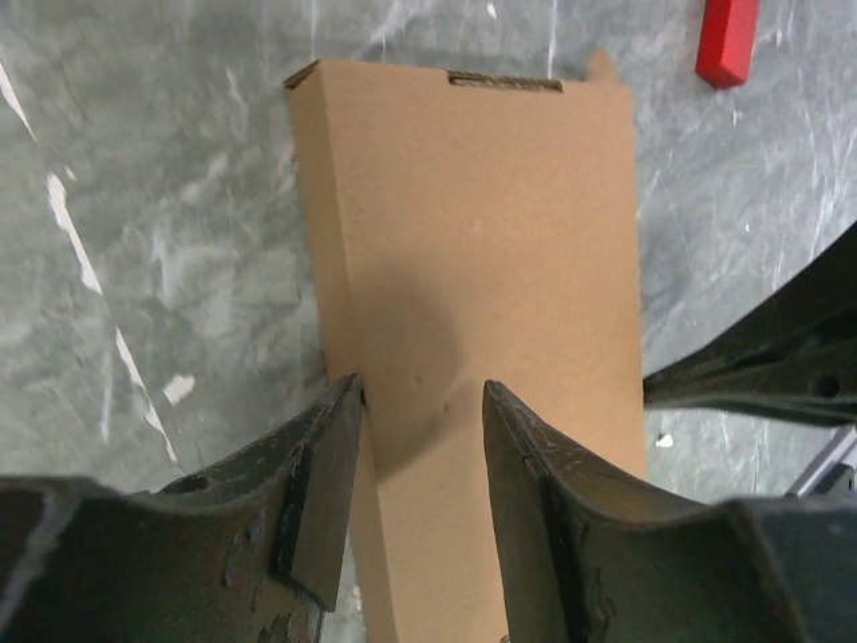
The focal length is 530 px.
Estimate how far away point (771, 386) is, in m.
0.18
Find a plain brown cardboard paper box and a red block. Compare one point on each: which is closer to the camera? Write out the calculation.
Plain brown cardboard paper box: at (472, 217), depth ≈ 16.6 cm
Red block: at (727, 36), depth ≈ 26.9 cm
Comparison: 16.6 < 26.9
Closer: plain brown cardboard paper box
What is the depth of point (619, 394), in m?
0.22
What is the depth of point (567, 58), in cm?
22.6
